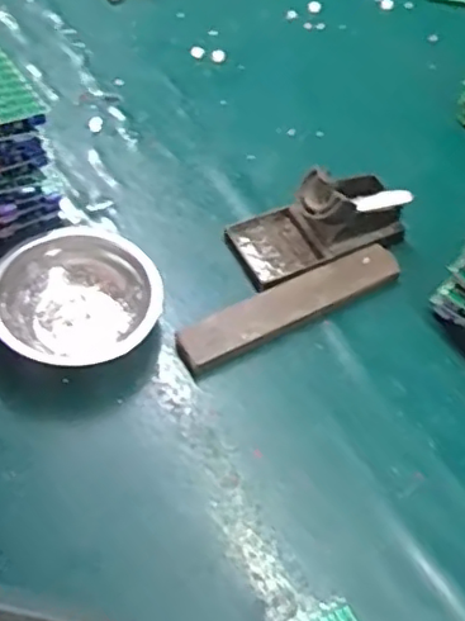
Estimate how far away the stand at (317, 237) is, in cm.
61.9
